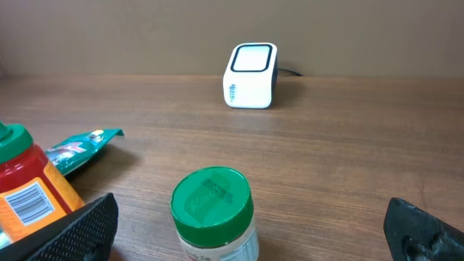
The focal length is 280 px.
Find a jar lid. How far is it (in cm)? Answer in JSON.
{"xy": [211, 203], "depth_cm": 21.5}
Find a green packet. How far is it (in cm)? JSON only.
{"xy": [69, 154], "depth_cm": 36.9}
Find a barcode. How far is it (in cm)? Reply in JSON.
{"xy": [29, 203], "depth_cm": 25.1}
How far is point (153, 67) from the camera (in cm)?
73.1
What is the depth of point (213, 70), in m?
0.69
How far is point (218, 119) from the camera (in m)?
0.50
